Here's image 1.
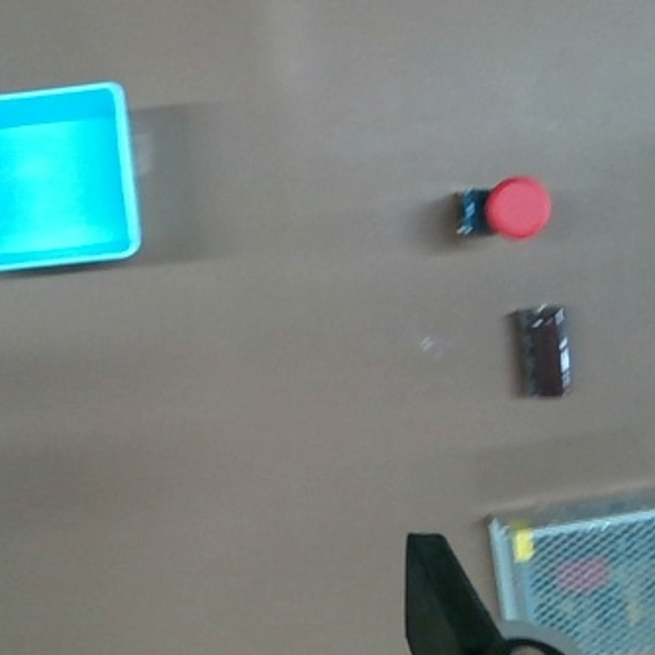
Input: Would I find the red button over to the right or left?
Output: right
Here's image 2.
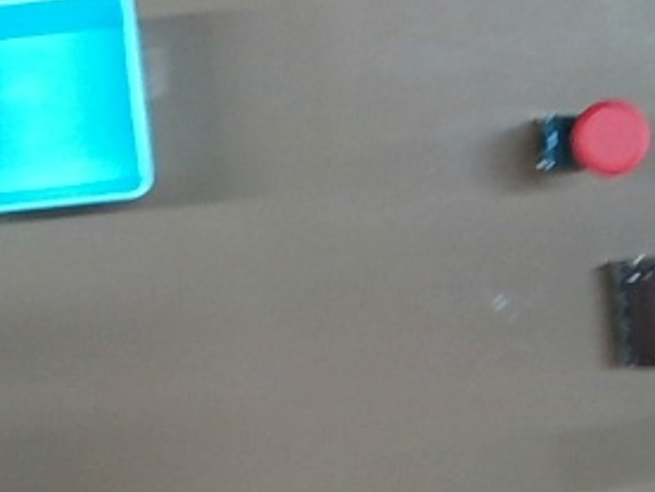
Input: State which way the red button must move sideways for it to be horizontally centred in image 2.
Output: left
